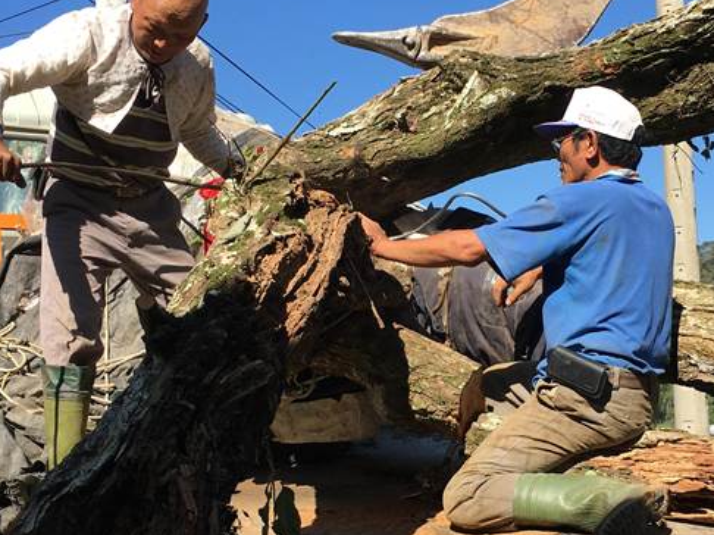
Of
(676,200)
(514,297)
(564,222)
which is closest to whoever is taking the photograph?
(564,222)

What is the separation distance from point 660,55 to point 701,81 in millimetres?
224

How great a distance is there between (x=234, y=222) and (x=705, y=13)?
1.93 m

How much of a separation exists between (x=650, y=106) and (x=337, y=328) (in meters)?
1.54

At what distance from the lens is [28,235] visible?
5418 mm

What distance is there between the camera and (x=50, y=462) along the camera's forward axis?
3.86 meters

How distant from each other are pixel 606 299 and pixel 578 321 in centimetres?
13

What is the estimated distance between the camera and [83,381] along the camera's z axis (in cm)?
382

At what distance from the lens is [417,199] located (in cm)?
428

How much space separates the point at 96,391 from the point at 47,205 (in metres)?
1.20

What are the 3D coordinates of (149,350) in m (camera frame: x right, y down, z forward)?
(-0.53, 0.22, 2.70)

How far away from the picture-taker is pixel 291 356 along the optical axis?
11.5 feet

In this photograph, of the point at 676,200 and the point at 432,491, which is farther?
the point at 676,200

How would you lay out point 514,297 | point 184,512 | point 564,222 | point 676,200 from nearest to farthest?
point 184,512 → point 564,222 → point 514,297 → point 676,200

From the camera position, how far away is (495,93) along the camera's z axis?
3.89 meters

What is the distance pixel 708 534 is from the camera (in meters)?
3.64

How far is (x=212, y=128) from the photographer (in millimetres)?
4228

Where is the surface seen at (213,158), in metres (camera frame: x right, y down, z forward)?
(-0.58, -0.45, 4.29)

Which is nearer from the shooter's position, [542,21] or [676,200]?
[542,21]

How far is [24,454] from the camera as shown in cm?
456

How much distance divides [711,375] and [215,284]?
6.42ft

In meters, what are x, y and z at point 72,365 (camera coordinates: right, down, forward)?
(-1.03, 0.36, 3.86)
